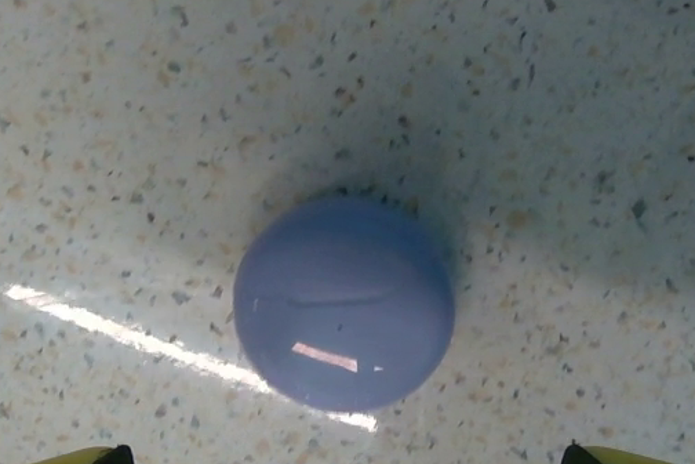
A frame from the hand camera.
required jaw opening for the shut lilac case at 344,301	48 mm.
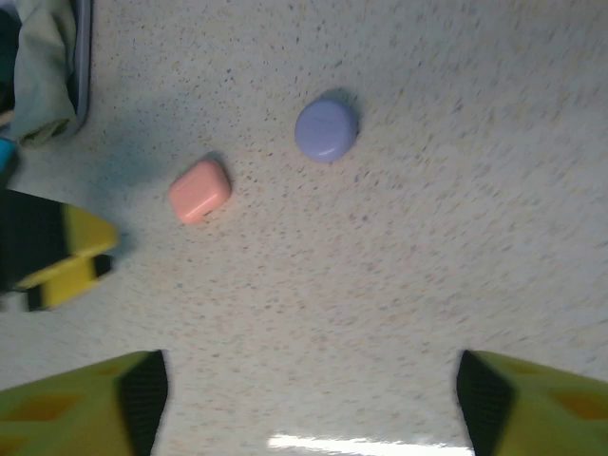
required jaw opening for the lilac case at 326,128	47 mm.
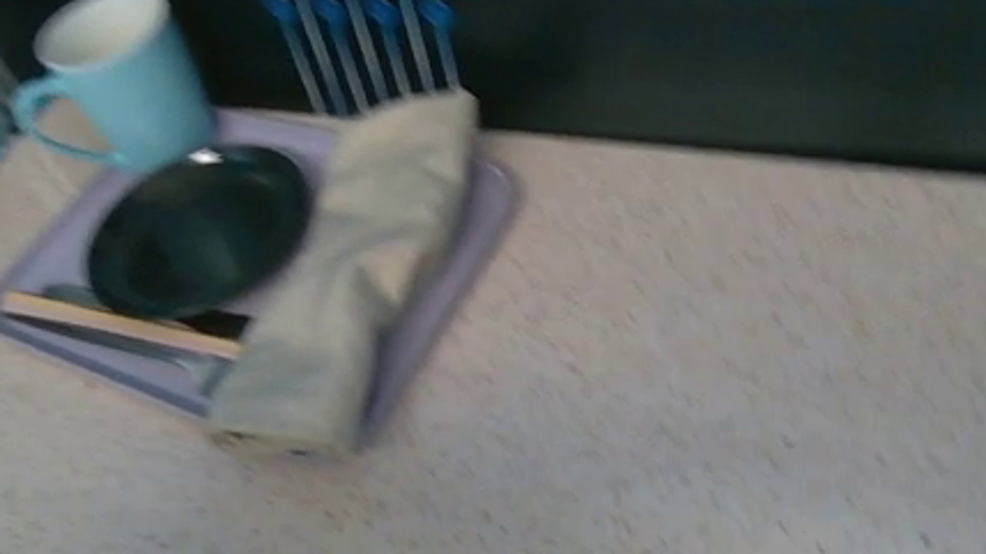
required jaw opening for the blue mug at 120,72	118 mm.
